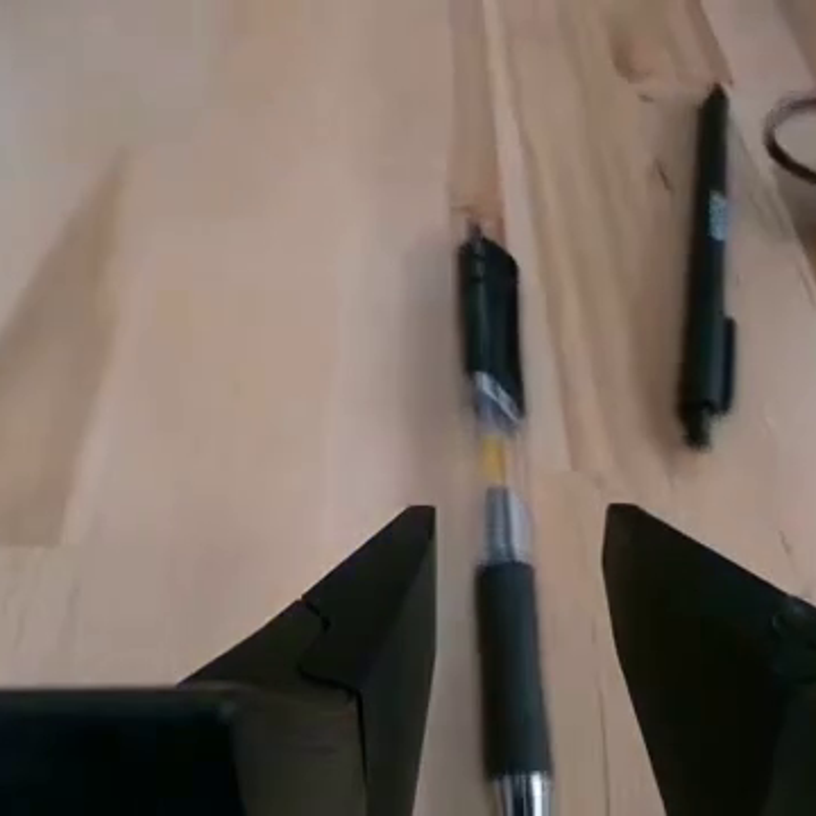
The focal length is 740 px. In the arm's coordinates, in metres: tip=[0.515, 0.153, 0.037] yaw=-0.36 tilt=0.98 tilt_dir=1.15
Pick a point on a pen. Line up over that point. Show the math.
Pen: pixel (515, 706)
Spot straight below the gripper: (501, 613)
Offset right in the image ≈ 0.002 m
Offset up in the image ≈ -0.016 m
Image right, in the arm's axes = (cos(yaw), sin(yaw)) = (cos(-0.36), sin(-0.36)) = (0.936, -0.352)
Image up, in the arm's axes = (-sin(yaw), cos(yaw)) = (0.352, 0.936)
Move = offset right × image right + offset up × image up = 0.002 × (0.936, -0.352) + (-0.016) × (0.352, 0.936) = (-0.004, -0.016) m
Target = tip + move = (0.515, 0.153) + (-0.004, -0.016) = (0.511, 0.137) m
Length of the move = √((-0.004)² + (-0.016)²) = 0.016 m
Lined up before moving (within 0.02 m)? 0.016 < 0.02, so yes
